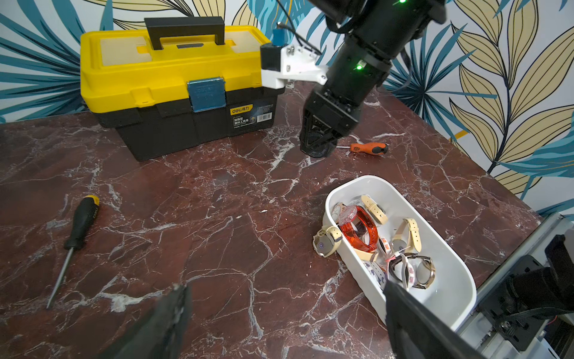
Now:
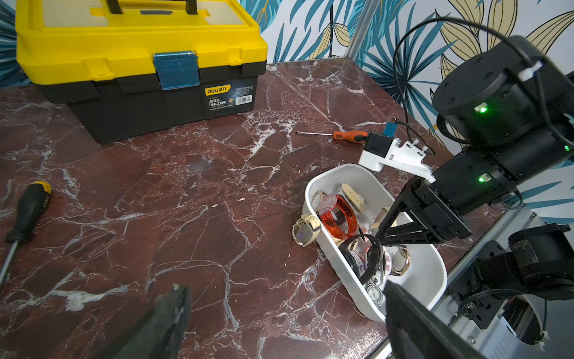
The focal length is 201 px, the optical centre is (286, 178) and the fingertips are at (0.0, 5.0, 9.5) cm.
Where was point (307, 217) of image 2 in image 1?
[328, 228]
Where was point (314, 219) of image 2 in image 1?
[336, 230]
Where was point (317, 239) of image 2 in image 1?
[338, 250]
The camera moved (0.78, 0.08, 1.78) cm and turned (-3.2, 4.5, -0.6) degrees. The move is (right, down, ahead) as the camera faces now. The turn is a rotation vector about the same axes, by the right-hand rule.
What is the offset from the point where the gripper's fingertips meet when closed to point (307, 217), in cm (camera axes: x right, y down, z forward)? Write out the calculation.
In image 1: (328, 228)
Lens distortion: small
With the camera's turn undone = (328, 228) rotated by (3.2, -4.5, 0.6) degrees = (311, 216)
Shift in x = 311 − 307 = 4 px, too small to triangulate
Estimated depth ≈ 31.8 cm
Right of the camera ≈ 3.4 cm
Down from the camera ≈ 5.7 cm
Offset = (right, down, depth) − fingertips = (3.4, 5.7, 31.8) − (0.0, 5.0, 9.5) = (3.4, 0.7, 22.3) cm
Between the fingers? no
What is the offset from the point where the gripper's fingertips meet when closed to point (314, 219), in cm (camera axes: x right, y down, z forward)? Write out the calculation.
In image 1: (336, 230)
Lens distortion: small
With the camera's turn undone = (336, 230) rotated by (3.2, -4.5, 0.6) degrees = (319, 218)
Shift in x = 319 − 314 = 5 px, too small to triangulate
Estimated depth ≈ 30.8 cm
Right of the camera ≈ 4.4 cm
Down from the camera ≈ 5.9 cm
Offset = (right, down, depth) − fingertips = (4.4, 5.9, 30.8) − (0.0, 5.0, 9.5) = (4.4, 0.9, 21.3) cm
Between the fingers? no
